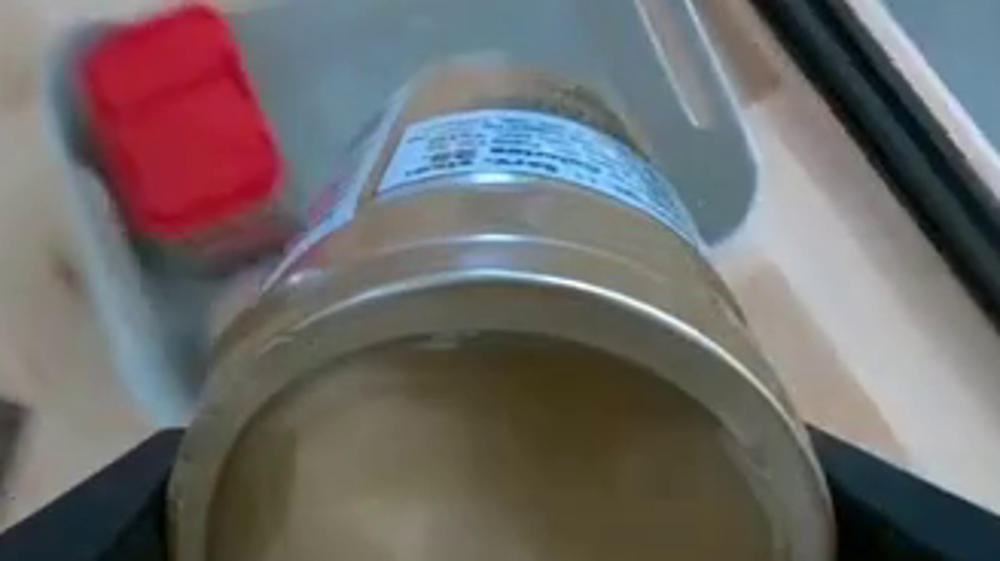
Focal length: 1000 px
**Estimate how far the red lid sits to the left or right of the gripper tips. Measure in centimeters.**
7.6 to the left

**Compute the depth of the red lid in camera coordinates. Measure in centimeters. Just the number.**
29.3

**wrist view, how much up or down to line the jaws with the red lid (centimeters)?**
0.6 up

